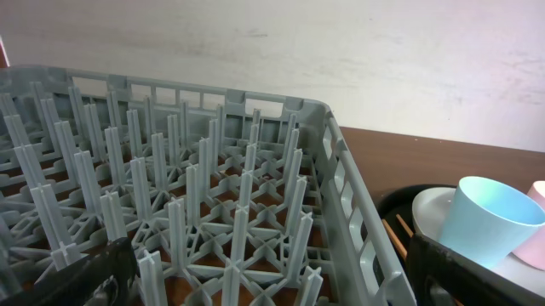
(1) Along the approach axis only, how far from the fingertips to the plate at <432, 201>, in centimeters? No need to be exact.
Solution: approx. 26 cm
(2) Approach-axis distance from fingertips to the blue cup at <495, 217>, please. Report lengths in centimeters. No need to be exact.
Solution: approx. 14 cm
(3) what sideways move puts the gripper in line with the blue cup at <495, 217>, in centimeters? No need to be exact.
Solution: right by 21 cm
(4) Work out how far left or right the plate at <432, 201> is from the claw. Report lengths in centimeters. No need to be exact.
Solution: right by 23 cm
